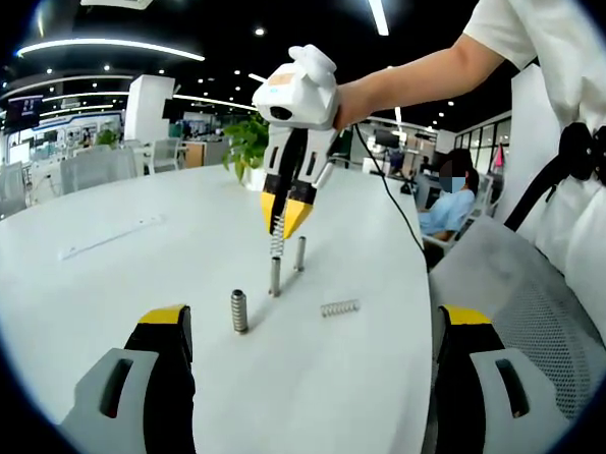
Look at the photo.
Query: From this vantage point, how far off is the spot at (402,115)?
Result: 5317mm
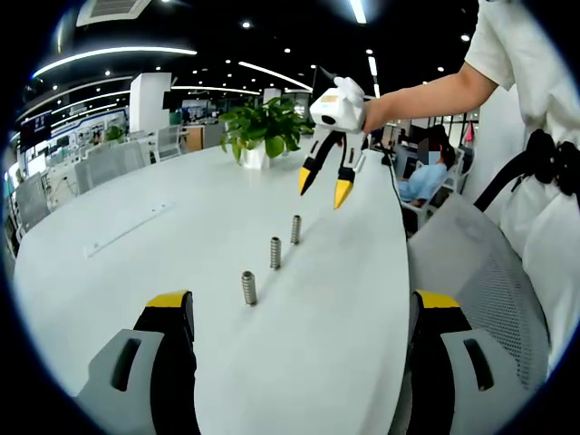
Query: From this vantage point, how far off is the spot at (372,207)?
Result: 543mm
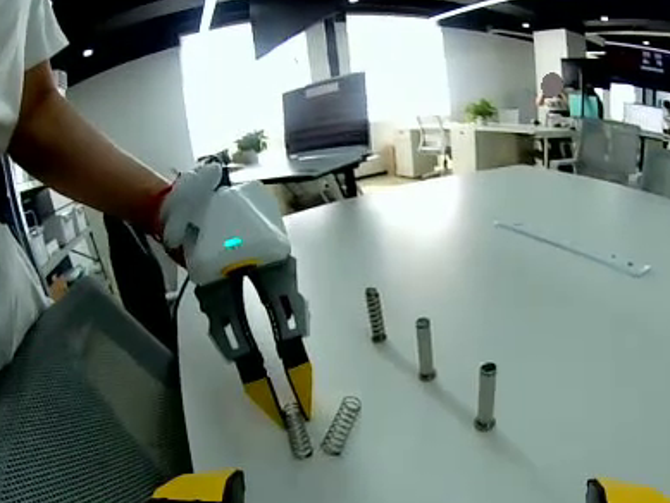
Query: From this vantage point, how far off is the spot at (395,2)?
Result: 4149mm
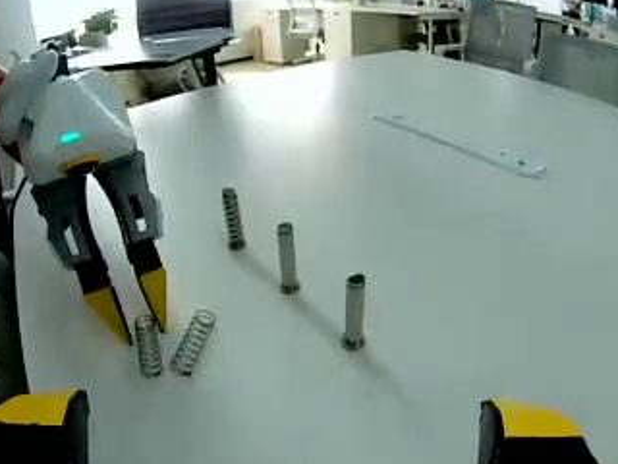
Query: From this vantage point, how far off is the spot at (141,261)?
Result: 272mm
